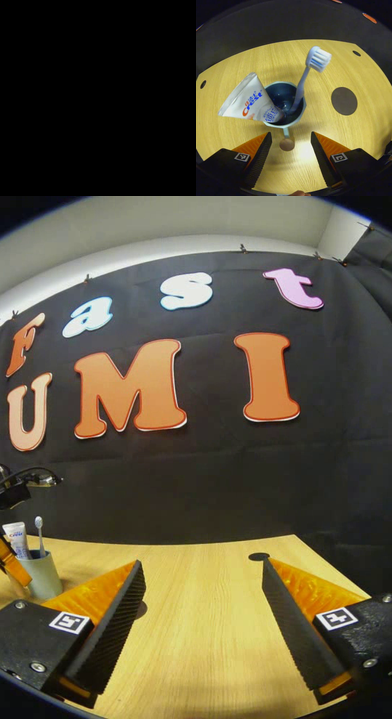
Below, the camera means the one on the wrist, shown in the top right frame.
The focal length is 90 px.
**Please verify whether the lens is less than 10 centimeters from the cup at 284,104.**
no

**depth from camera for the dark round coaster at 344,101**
24.0 centimeters

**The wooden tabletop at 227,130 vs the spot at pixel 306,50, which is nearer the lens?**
the wooden tabletop at 227,130

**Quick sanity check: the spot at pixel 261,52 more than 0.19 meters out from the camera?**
yes

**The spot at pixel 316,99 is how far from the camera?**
24.4 centimeters

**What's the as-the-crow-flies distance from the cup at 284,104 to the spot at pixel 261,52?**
33.8 centimeters

